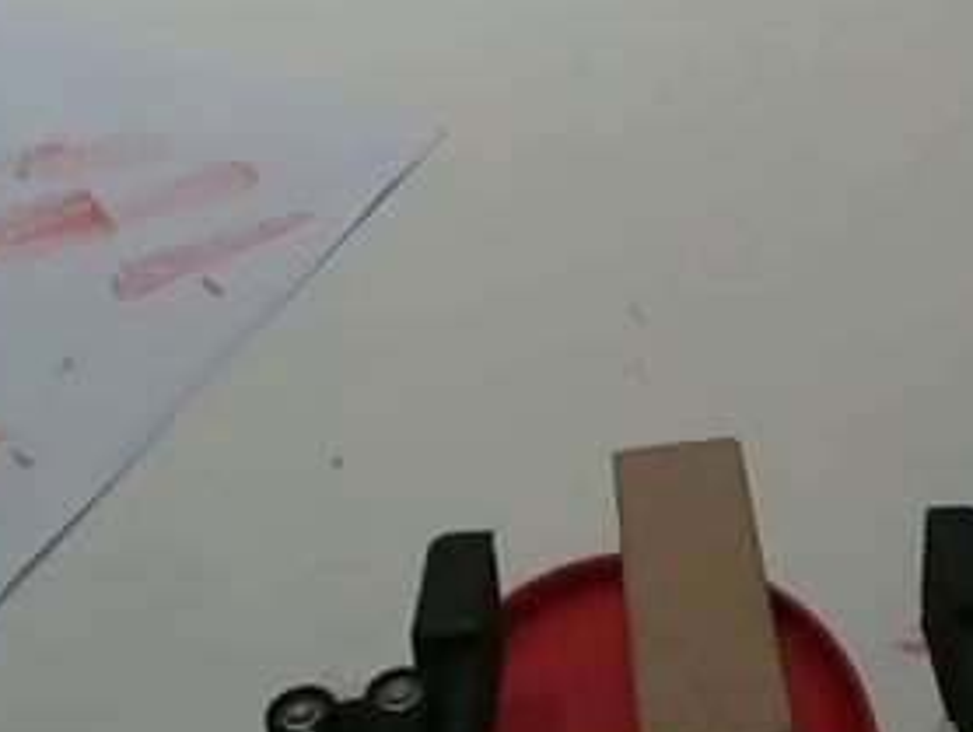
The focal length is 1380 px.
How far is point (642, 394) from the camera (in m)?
0.261
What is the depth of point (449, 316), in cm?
27.5
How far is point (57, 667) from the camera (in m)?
0.212
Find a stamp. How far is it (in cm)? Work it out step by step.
Position in the image: (708, 691)
Edge pixels: (633, 656), (775, 639)
Size in pixels = √((775 - 633)² + (656 - 639)²) = 143 px
Physical size ≈ 1.6 cm
Distance = focal length × physical size / size in pixels = 1380 × 1.6 / 143 = 15.4 cm
